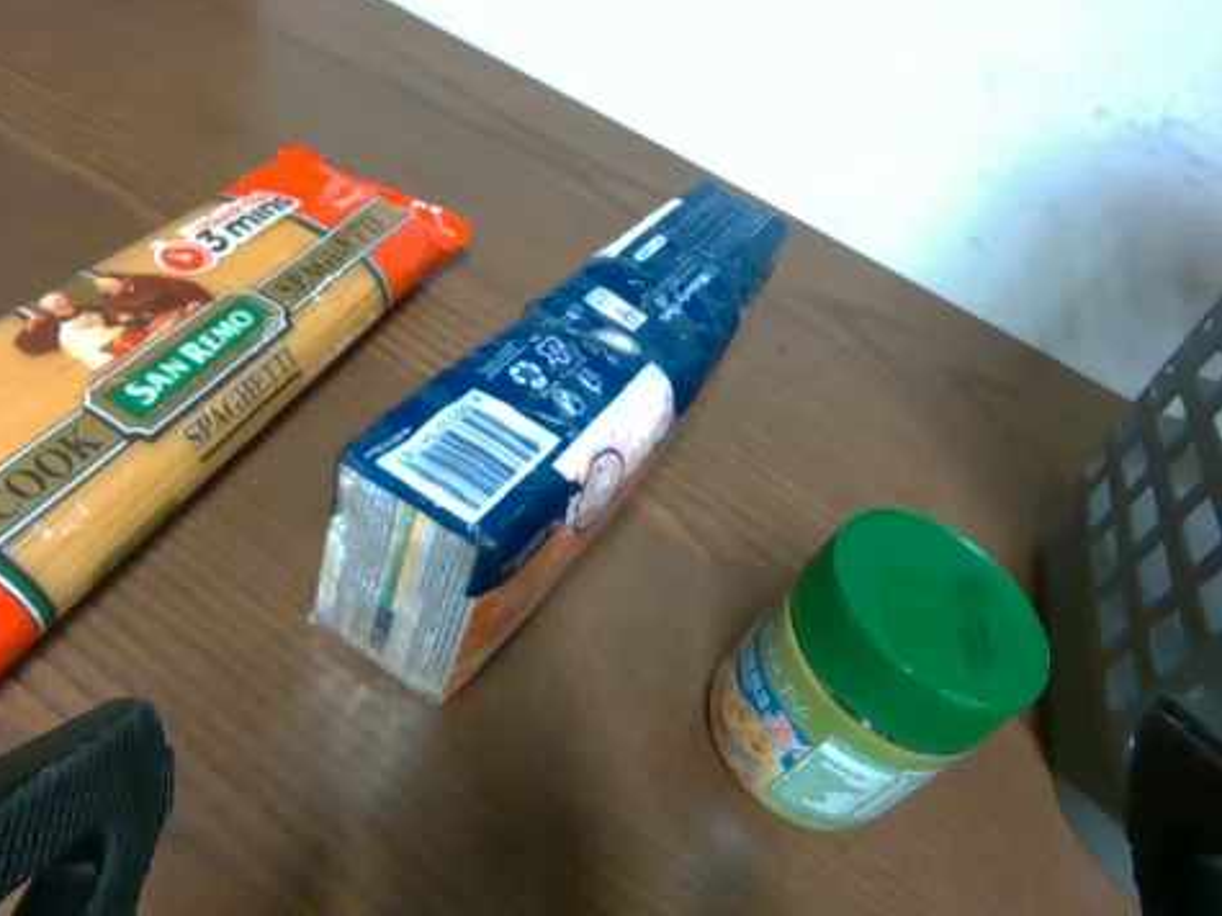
If a laser pointer's dot moved from the spaghetti pack near column 81, row 430 to the green-lidded jar near column 891, row 672 on a screen displaying this picture, would it travel left or right? Right
If tape were laid horizontally from the left edge of the picture, which would it reach only using more tape, the green-lidded jar near column 891, row 672 or the spaghetti pack near column 81, row 430? The green-lidded jar
If the photo is rotated 90 degrees clockwise, which ends up farther right: the spaghetti pack near column 81, row 430 or the green-lidded jar near column 891, row 672? The spaghetti pack
